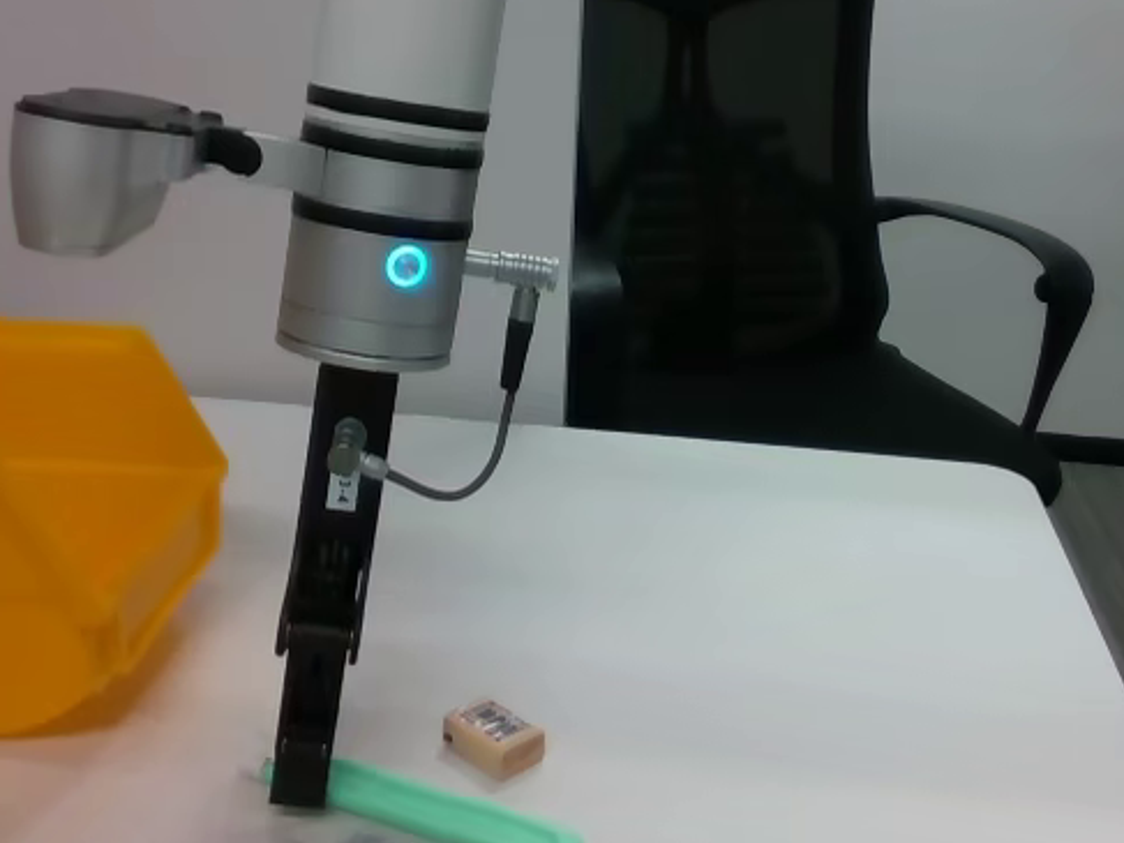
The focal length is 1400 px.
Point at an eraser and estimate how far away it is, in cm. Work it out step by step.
Position in the image: (495, 735)
Edge pixels: (450, 713), (533, 763)
Span in the image = sqrt((533 - 450)^2 + (763 - 713)^2) = 97 px
Real span: about 3.5 cm
Depth = focal length * real span / span in the image = 1400 * 3.5 / 97 = 50.5 cm
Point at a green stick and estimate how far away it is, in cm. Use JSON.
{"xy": [451, 821], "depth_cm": 46.0}
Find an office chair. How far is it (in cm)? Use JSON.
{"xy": [783, 176], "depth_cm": 187.6}
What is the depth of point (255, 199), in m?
0.86
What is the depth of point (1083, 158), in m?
2.59
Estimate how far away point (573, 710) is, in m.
0.54
